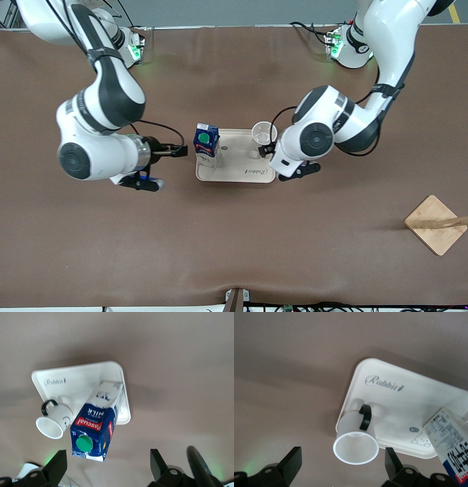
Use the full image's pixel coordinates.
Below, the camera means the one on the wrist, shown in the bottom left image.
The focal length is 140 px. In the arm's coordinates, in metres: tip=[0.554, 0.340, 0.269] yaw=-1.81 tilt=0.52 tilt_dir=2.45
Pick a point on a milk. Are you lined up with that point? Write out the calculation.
Milk: pixel (96, 425)
Going straight down, the gripper lands at: (136, 369)
Offset right in the image: about -0.052 m
Offset up in the image: about -0.053 m
Image right, in the arm's axes = (cos(yaw), sin(yaw)) = (cos(-1.81), sin(-1.81)) = (-0.237, -0.972)
Image up, in the arm's axes = (-sin(yaw), cos(yaw)) = (0.972, -0.237)
Move = offset right * image right + offset up * image up = -0.052 * (-0.237, -0.972) + (-0.053) * (0.972, -0.237) = (-0.039, 0.063) m
Target = tip + move = (0.554, 0.340) + (-0.039, 0.063) = (0.515, 0.403) m
Distance to move = sqrt((-0.039)^2 + 0.063^2) = 0.074 m
Lined up (within 0.02 m)? 0.074 >= 0.02, so no
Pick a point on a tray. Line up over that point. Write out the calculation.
Tray: pixel (73, 377)
Going straight down, the gripper lands at: (136, 369)
Offset right in the image: about -0.191 m
Offset up in the image: about -0.041 m
Image right, in the arm's axes = (cos(yaw), sin(yaw)) = (cos(-1.81), sin(-1.81)) = (-0.237, -0.972)
Image up, in the arm's axes = (-sin(yaw), cos(yaw)) = (0.972, -0.237)
Move = offset right * image right + offset up * image up = -0.191 * (-0.237, -0.972) + (-0.041) * (0.972, -0.237) = (0.005, 0.195) m
Target = tip + move = (0.554, 0.340) + (0.005, 0.195) = (0.559, 0.535) m
Distance to move = sqrt(0.005^2 + 0.195^2) = 0.195 m
Lined up already (within 0.02 m)? 0.195 >= 0.02, so no
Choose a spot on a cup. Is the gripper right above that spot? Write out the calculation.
Cup: pixel (54, 421)
Going straight down, the gripper lands at: (136, 369)
Offset right in the image: about -0.224 m
Offset up in the image: about -0.148 m
Image right, in the arm's axes = (cos(yaw), sin(yaw)) = (cos(-1.81), sin(-1.81)) = (-0.237, -0.972)
Image up, in the arm's axes = (-sin(yaw), cos(yaw)) = (0.972, -0.237)
Move = offset right * image right + offset up * image up = -0.224 * (-0.237, -0.972) + (-0.148) * (0.972, -0.237) = (-0.091, 0.253) m
Target = tip + move = (0.554, 0.340) + (-0.091, 0.253) = (0.463, 0.593) m
Distance to move = sqrt((-0.091)^2 + 0.253^2) = 0.269 m
Lined up (within 0.02 m)? 0.269 >= 0.02, so no
